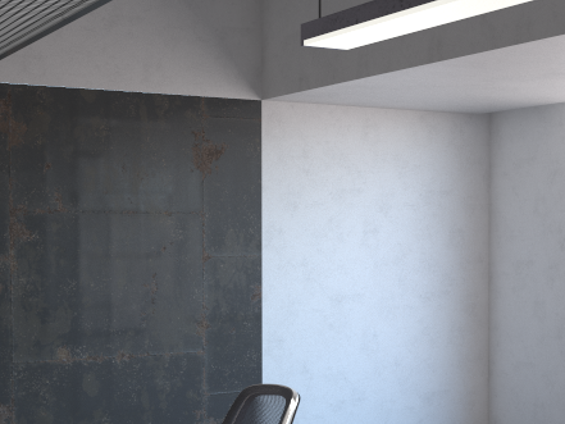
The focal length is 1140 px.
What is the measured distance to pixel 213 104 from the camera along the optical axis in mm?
7494

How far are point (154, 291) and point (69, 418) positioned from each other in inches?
36.5

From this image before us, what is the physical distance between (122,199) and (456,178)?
2.52 m

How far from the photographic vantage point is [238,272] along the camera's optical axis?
24.8 ft

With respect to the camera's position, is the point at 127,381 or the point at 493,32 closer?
the point at 493,32

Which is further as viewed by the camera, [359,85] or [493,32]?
[359,85]

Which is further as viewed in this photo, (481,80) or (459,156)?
(459,156)

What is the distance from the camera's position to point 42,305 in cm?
701

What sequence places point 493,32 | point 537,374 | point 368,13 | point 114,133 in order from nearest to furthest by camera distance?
1. point 368,13
2. point 493,32
3. point 114,133
4. point 537,374

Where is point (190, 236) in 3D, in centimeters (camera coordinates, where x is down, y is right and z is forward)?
(16, -58, 741)

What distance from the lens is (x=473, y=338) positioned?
8366 mm

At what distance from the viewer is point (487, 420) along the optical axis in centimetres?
842

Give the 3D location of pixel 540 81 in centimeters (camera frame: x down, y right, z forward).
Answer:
(-75, 147, 642)

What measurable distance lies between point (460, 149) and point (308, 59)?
1793 millimetres

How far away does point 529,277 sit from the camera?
797cm

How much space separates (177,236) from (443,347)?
221 centimetres

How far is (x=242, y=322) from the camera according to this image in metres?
7.56

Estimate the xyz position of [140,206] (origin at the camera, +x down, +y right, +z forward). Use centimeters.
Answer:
(-3, -88, 728)

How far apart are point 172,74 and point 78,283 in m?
1.44

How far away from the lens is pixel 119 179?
23.7 ft

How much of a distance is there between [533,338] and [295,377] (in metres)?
1.72

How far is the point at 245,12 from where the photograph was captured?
760 centimetres

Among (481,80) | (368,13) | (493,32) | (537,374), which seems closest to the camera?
(368,13)
